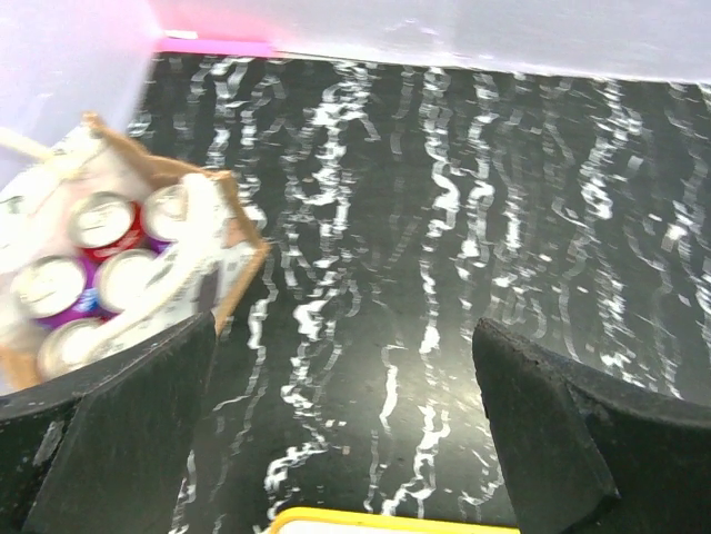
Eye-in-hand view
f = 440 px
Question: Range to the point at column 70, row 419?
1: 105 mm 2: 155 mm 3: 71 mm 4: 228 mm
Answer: 3

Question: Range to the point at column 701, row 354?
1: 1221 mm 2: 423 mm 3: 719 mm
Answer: 2

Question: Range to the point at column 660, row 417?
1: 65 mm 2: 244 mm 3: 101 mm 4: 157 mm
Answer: 1

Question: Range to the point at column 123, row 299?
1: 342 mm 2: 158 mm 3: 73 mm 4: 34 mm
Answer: 1

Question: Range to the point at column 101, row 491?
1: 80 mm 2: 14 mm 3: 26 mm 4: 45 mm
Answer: 1

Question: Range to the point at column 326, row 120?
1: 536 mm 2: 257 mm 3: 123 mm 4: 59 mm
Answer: 1

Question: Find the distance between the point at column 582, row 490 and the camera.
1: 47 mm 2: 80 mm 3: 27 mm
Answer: 2

